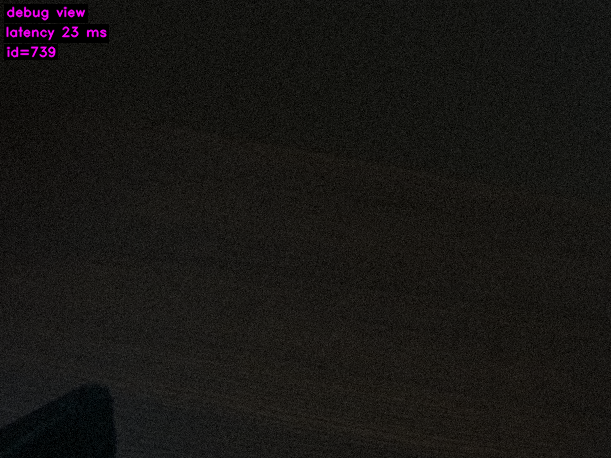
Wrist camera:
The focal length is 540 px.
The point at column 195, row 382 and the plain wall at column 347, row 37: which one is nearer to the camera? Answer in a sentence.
Pretty sure it's the point at column 195, row 382.
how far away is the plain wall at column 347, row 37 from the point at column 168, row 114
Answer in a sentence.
It's about 225 mm.
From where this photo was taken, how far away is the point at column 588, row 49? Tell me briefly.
Estimated at 503 mm.
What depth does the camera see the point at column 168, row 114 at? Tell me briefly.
Maybe 641 mm.
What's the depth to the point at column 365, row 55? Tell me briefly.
Approximately 558 mm.
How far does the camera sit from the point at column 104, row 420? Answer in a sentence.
That's 99 mm.
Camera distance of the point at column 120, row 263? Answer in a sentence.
The camera is 416 mm from the point at column 120, row 263.
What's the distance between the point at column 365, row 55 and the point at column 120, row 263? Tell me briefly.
Best guess: 318 mm.
